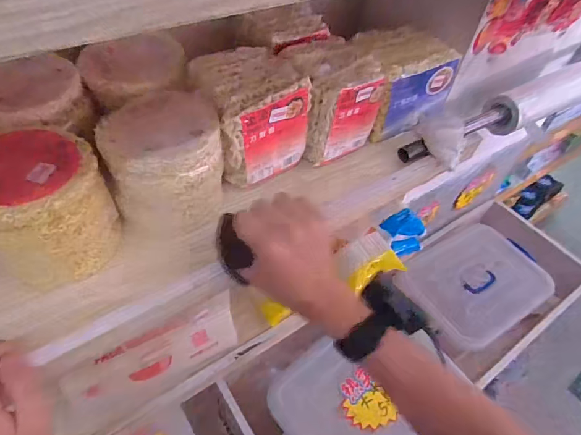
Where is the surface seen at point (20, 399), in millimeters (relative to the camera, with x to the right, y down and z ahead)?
(-212, 142, 297)

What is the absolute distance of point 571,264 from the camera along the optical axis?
1.077 meters

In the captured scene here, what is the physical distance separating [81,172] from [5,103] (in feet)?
0.468

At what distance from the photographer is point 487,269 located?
3.151 ft

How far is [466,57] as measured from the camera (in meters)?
0.554

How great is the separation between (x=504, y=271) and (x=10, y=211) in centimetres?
100.8

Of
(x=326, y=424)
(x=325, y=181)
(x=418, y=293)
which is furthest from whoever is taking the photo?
(x=418, y=293)

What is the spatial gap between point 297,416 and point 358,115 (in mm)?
576

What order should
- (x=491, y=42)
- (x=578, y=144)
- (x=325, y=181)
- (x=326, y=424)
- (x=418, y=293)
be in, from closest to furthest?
(x=325, y=181)
(x=491, y=42)
(x=326, y=424)
(x=418, y=293)
(x=578, y=144)

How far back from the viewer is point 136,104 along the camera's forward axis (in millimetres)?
400

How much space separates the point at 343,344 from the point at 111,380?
344 millimetres

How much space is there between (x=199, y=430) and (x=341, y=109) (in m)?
0.752

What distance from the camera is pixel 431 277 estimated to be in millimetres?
965

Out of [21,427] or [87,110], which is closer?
[21,427]

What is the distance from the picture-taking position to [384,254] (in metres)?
0.647

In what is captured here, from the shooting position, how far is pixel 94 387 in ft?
1.676

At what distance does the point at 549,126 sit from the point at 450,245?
59.0 centimetres

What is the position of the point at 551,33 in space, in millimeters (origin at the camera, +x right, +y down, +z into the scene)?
(449, -317, 654)

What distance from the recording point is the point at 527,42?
63.1 cm

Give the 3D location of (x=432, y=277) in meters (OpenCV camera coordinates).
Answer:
(0.361, 0.152, 0.964)

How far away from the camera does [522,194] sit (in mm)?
1583

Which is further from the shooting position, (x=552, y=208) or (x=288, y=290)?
(x=552, y=208)

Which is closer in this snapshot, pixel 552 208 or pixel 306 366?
pixel 306 366
